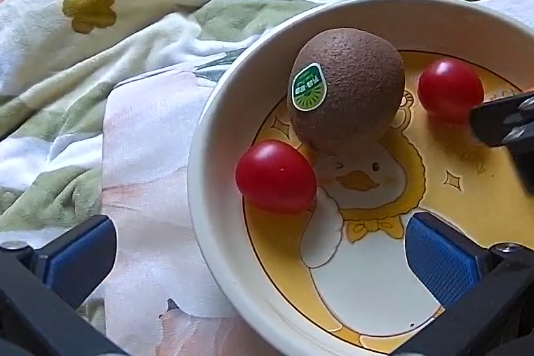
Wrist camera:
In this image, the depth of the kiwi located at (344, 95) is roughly 8.0 in.
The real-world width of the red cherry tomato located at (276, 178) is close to 1.4 in.
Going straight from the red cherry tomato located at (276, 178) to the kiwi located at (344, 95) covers 1.7 in.
